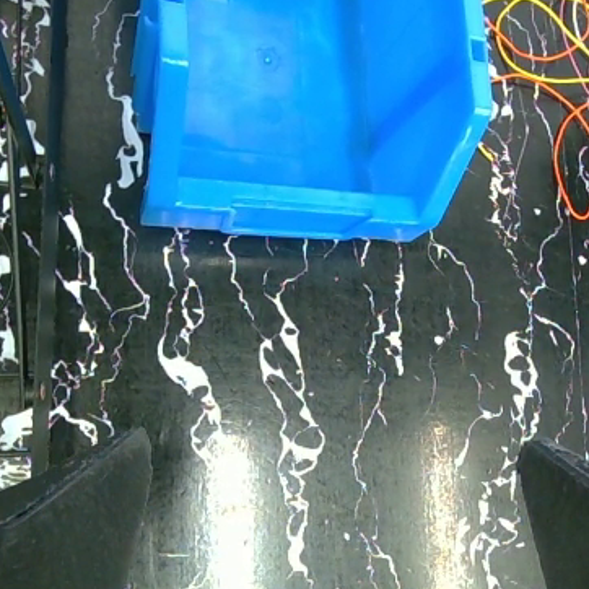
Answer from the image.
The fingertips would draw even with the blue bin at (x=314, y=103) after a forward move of 28.8 cm.
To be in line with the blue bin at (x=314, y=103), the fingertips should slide 2.0 cm left.
